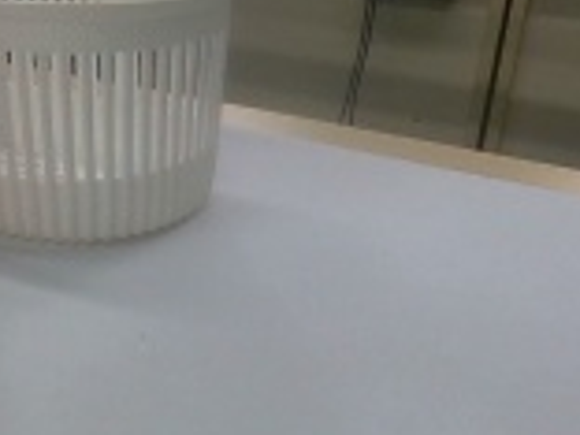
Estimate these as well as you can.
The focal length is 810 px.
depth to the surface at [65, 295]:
298 mm
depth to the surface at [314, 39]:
1591 mm
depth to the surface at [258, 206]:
385 mm
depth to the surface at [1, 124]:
306 mm
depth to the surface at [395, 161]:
451 mm
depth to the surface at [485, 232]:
377 mm
